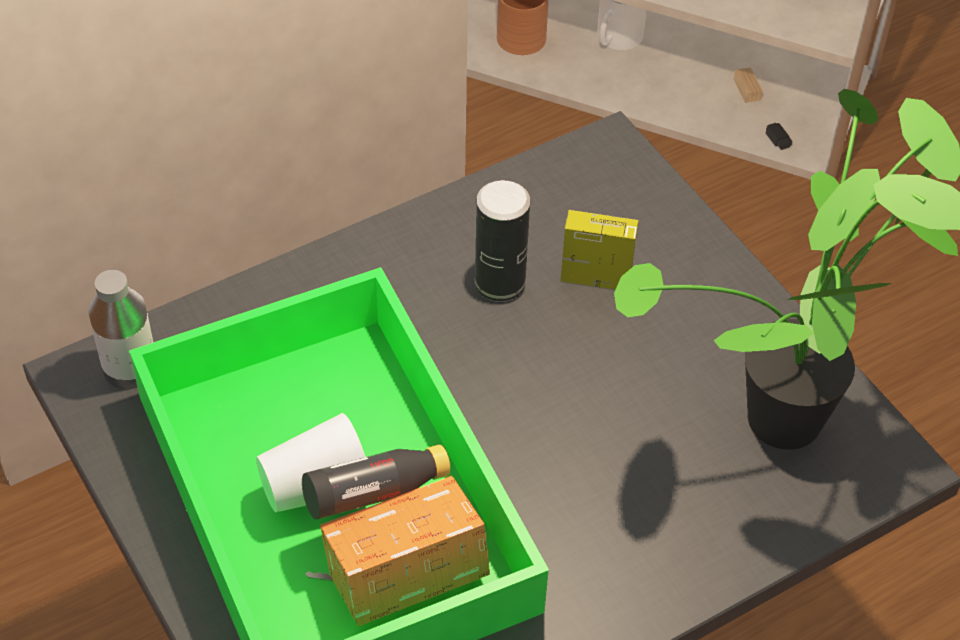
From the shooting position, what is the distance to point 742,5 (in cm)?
270.0

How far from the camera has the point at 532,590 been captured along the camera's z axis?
4.977 feet

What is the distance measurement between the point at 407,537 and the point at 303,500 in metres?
0.123

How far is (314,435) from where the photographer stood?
158.9 centimetres

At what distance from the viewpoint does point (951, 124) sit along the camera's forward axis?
293.1cm

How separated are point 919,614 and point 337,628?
1078 millimetres

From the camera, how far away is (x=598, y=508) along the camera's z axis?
1631 millimetres

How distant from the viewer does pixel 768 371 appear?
1.620m

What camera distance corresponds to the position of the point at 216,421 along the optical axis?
168.3 centimetres

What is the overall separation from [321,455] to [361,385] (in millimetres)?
153

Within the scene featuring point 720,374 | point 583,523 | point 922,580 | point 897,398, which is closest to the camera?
point 583,523

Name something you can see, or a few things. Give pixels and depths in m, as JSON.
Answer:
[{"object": "can", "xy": [501, 240], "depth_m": 1.709}, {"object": "box", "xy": [405, 550], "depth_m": 1.500}]

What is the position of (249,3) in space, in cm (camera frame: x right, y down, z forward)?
(-27.4, -37.6, 204.6)

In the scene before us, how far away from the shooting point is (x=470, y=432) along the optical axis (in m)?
1.592

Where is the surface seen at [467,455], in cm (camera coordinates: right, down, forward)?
(-1.2, 12.6, 159.8)

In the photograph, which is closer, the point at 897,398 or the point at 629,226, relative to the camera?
the point at 629,226

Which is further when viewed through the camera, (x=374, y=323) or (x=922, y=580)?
(x=922, y=580)

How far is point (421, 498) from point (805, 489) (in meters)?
0.377
